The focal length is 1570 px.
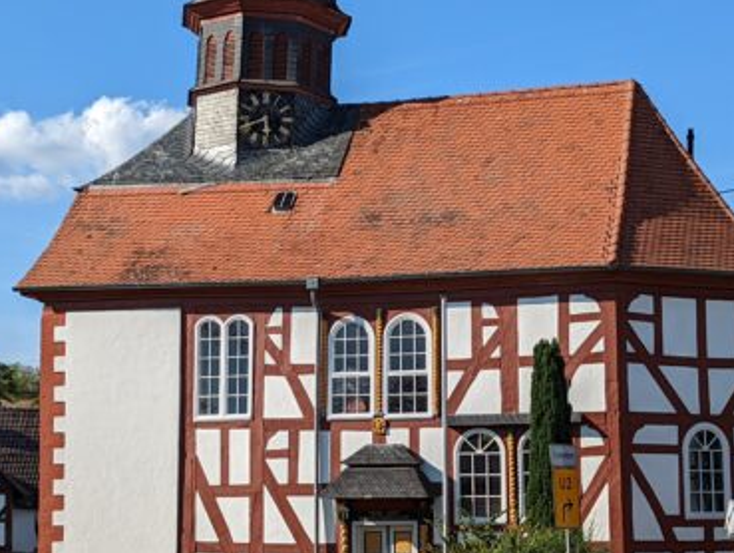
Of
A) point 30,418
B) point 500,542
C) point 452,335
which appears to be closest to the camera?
point 500,542

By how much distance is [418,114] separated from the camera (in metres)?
33.7

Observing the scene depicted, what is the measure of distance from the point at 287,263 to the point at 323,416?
10.1ft

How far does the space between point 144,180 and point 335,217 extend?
14.9 ft

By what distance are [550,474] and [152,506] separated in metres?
8.07

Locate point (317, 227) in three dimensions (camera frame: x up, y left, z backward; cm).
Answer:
(97, 99, -3134)

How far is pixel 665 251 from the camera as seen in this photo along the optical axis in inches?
1141

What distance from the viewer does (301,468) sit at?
97.7ft

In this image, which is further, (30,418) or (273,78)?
(30,418)

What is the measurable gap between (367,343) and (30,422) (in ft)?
91.7

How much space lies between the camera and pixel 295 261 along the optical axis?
100 ft

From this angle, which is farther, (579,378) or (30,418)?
(30,418)

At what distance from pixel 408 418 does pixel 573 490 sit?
317 inches

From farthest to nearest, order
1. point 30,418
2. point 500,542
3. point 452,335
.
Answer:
1. point 30,418
2. point 452,335
3. point 500,542

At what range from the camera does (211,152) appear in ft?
111

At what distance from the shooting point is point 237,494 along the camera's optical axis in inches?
1180

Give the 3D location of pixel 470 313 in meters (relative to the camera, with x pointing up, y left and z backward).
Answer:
(-0.69, -1.94, -29.48)

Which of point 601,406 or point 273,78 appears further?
point 273,78

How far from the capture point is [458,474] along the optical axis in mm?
29114

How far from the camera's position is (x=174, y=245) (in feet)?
104

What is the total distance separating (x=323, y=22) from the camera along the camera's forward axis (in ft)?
115

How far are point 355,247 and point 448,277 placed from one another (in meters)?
2.19

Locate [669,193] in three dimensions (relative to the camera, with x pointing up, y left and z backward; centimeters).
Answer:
(158, -580, -3027)
